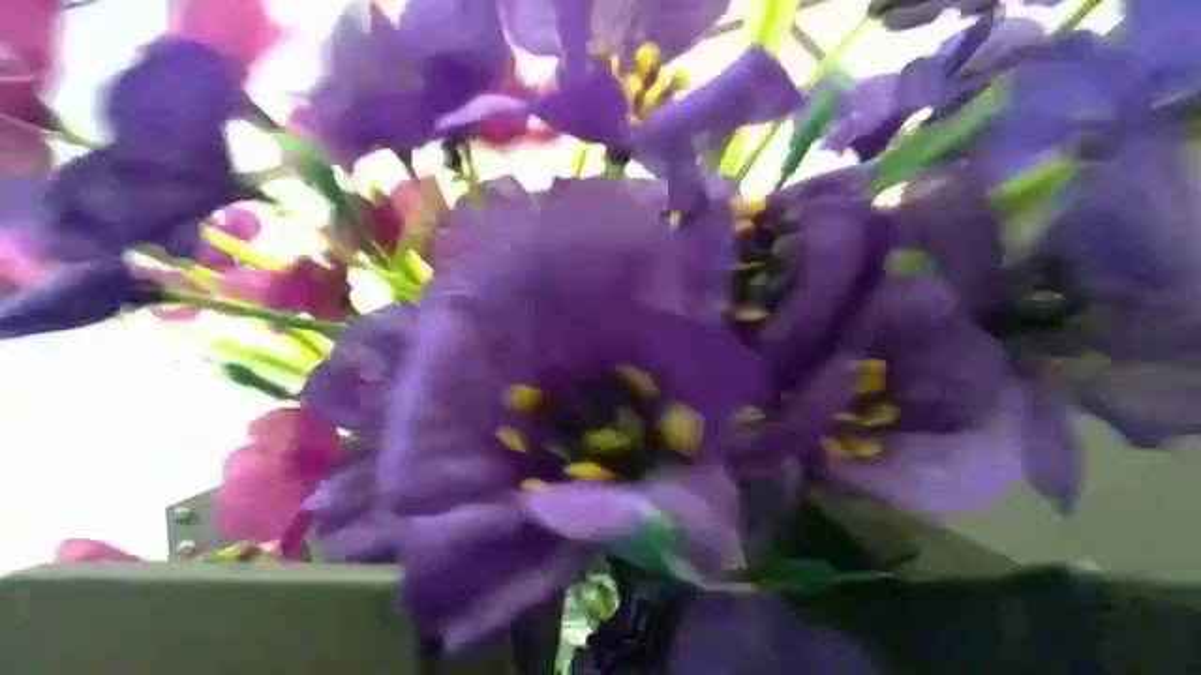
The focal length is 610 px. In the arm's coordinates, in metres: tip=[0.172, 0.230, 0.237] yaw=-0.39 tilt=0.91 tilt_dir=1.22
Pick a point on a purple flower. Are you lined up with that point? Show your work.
Purple flower: pixel (569, 394)
Going straight down, the gripper lands at: (660, 449)
Gap right in the image: about -0.013 m
Gap up in the image: about -0.008 m (measured parallel to the ground, though from here the point appears above the landing spot)
Image right, in the arm's axes = (cos(yaw), sin(yaw)) = (cos(-0.39), sin(-0.39)) = (0.925, -0.380)
Image up, in the arm's axes = (-sin(yaw), cos(yaw)) = (0.380, 0.925)
Move = gap right * image right + gap up * image up = -0.013 * (0.925, -0.380) + (-0.008) * (0.380, 0.925) = (-0.015, -0.002) m
New position = tip + move = (0.172, 0.230) + (-0.015, -0.002) = (0.157, 0.228) m
Length of the move = sqrt((-0.015)^2 + (-0.002)^2) = 0.015 m
Lined up (within 0.02 m)? 0.015 < 0.02, so yes
